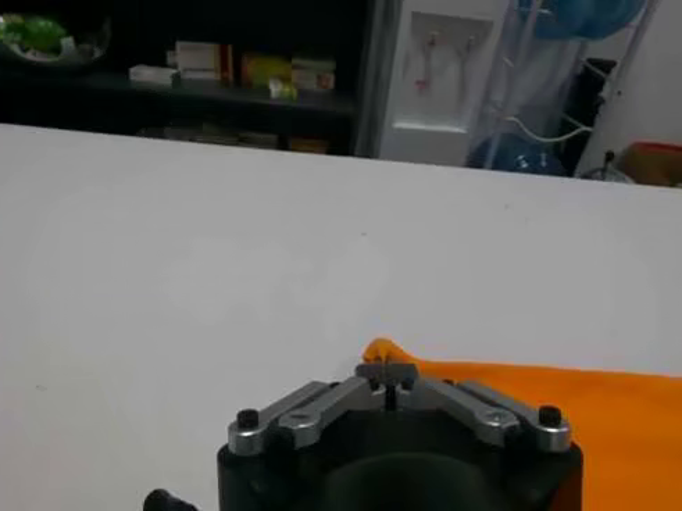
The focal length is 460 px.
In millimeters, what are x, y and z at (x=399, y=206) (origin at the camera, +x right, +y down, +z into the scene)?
(47, -39, 363)

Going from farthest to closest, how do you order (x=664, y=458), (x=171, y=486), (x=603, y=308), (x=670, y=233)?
(x=670, y=233) > (x=603, y=308) > (x=664, y=458) > (x=171, y=486)

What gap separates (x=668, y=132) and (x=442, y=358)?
2158mm

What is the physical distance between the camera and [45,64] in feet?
4.41

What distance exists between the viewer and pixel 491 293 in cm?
28.9

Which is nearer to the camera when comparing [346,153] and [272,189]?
[272,189]

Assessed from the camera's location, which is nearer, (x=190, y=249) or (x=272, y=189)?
(x=190, y=249)

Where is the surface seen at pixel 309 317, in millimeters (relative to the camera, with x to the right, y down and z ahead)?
(-18, 35, 257)

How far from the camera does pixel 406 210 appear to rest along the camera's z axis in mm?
359

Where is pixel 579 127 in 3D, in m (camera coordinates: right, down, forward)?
(0.846, -0.454, 1.570)

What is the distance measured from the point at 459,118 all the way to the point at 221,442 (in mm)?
1391

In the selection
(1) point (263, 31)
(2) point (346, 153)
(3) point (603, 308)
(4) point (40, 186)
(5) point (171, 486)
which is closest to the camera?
(5) point (171, 486)

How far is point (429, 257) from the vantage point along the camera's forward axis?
1.026 feet

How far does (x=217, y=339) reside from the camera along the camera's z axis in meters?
0.24

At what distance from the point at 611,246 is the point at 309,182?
0.25 m

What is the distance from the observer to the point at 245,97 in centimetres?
143.1

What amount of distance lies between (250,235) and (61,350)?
0.425 feet

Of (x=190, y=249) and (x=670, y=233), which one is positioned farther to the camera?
(x=670, y=233)

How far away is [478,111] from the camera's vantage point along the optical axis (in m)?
1.41

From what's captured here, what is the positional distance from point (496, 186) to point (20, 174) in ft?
1.25

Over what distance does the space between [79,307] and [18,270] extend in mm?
51

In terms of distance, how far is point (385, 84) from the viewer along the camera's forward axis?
137.2 centimetres

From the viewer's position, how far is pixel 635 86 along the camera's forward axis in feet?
5.67
